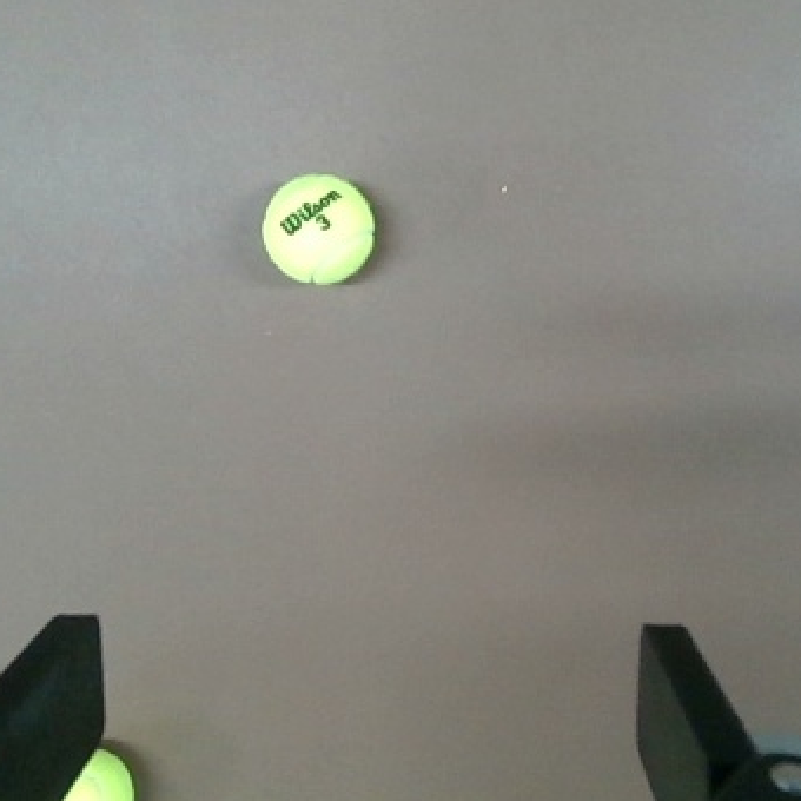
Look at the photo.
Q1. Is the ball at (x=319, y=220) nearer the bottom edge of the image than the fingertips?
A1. No

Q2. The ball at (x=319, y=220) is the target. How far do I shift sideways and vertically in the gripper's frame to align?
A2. Left 0.056 m, up 0.094 m

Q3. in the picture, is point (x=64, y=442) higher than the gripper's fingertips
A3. Yes

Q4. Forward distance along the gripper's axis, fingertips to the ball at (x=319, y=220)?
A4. 0.392 m

